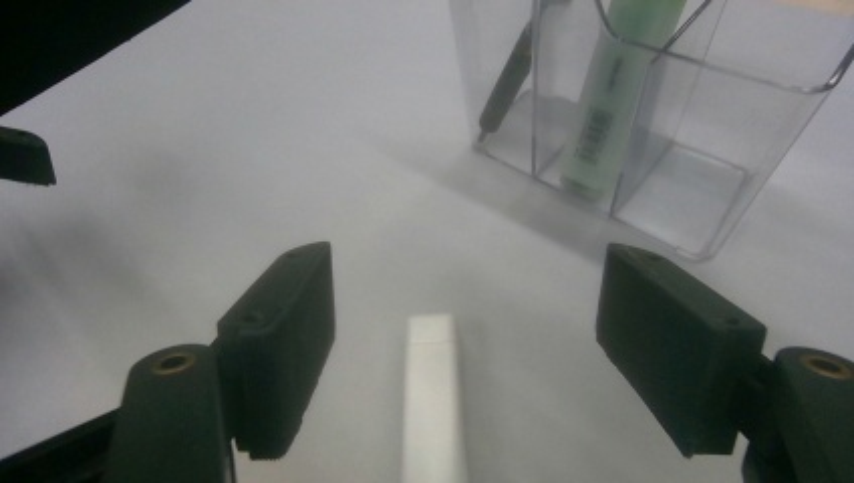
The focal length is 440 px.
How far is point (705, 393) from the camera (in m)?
0.068
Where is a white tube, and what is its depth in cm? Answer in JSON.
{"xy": [434, 399], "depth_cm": 14.9}
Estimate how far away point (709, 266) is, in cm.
17.9
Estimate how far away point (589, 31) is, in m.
0.137
